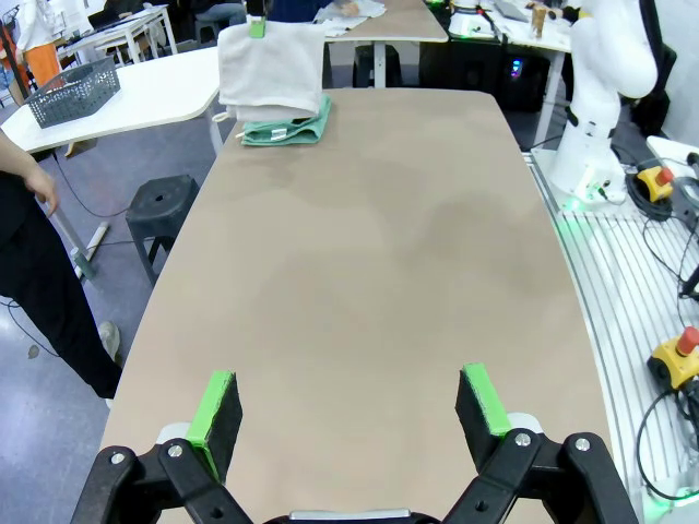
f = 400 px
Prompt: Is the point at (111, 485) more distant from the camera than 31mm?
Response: yes

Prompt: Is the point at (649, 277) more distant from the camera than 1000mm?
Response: no

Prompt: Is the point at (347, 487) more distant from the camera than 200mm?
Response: yes

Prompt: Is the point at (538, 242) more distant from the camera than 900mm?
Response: no

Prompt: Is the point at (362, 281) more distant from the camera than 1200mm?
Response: no

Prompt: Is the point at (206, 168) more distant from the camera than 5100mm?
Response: no

